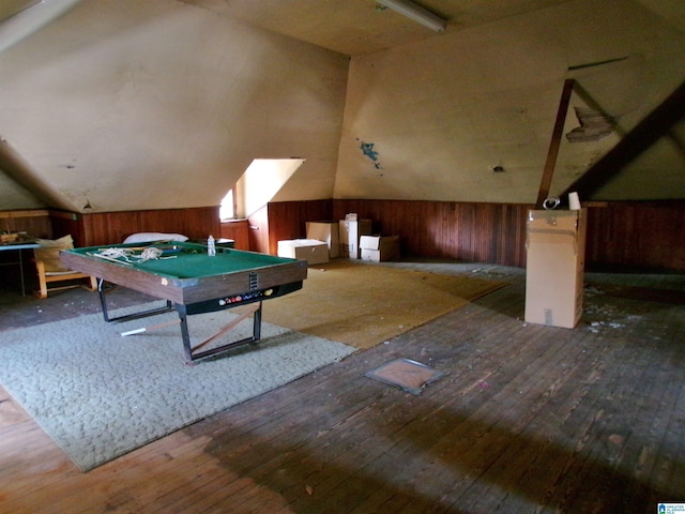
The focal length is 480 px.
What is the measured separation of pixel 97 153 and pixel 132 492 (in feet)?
13.3

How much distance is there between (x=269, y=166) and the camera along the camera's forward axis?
764 centimetres

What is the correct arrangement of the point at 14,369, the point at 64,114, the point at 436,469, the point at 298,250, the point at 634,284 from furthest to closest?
the point at 298,250 > the point at 634,284 > the point at 64,114 > the point at 14,369 > the point at 436,469

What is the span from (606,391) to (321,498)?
6.56 ft

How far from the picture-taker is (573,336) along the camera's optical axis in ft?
13.0

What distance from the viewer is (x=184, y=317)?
3.30m

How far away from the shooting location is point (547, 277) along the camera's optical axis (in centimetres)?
424

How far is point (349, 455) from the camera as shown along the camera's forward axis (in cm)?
233

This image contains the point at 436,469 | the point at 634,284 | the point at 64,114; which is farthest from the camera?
the point at 634,284

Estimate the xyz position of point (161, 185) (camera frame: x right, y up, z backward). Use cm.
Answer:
(-230, 90, -604)

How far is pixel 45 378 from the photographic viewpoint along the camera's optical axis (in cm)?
322

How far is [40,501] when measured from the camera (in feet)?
6.60

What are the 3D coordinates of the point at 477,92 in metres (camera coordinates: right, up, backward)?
(1.52, 1.85, -5.36)

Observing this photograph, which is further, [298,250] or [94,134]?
[298,250]

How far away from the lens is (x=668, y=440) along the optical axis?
2428 millimetres

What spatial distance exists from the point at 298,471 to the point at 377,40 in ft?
14.7

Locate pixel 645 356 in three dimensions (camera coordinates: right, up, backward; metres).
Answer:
(2.25, -0.74, -3.54)

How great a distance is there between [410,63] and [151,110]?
288 centimetres

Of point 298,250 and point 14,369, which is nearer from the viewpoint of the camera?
point 14,369

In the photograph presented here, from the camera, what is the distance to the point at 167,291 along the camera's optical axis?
3.07 metres

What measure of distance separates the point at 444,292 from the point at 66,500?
4.24m

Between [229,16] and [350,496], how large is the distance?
13.4 feet
